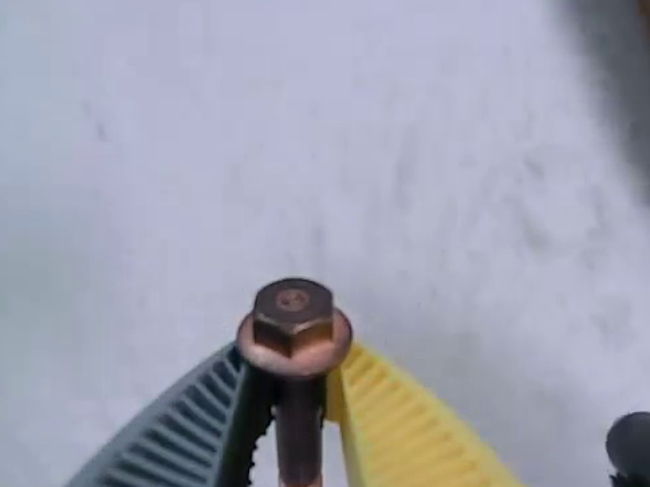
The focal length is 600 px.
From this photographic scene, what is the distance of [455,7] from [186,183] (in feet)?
0.465

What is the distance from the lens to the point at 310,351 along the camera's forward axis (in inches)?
4.44

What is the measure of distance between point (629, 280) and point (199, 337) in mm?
194

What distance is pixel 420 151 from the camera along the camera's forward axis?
0.267m

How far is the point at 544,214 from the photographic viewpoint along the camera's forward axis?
0.263 meters

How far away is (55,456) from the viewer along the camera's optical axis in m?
0.292

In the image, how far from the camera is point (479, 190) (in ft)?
0.871

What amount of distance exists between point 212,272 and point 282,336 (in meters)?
0.175

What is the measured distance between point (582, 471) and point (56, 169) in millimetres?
275

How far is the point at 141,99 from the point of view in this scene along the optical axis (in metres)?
0.279

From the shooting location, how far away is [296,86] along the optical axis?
0.890ft

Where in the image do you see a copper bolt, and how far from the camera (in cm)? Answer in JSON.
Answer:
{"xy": [294, 391], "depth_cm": 11.7}

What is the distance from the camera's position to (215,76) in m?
0.275

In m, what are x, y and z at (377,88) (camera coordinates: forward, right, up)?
(0.268, 0.023, 0.068)

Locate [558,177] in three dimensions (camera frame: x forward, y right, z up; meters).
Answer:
(0.262, 0.101, 0.029)
